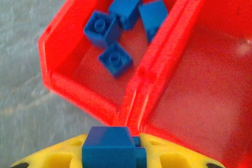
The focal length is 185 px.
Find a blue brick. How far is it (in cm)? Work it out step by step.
Pixel: (107, 158)
Edge pixels: (82, 157), (145, 157)
Size in pixels = 145 − 82 = 63 px
Actual size ≈ 2.4 cm
Distance = focal length × actual size ÷ size in pixels = 185 × 2.4 ÷ 63 = 7.0 cm
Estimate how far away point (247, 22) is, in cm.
19.5
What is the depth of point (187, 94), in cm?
21.6
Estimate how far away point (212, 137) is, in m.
0.195
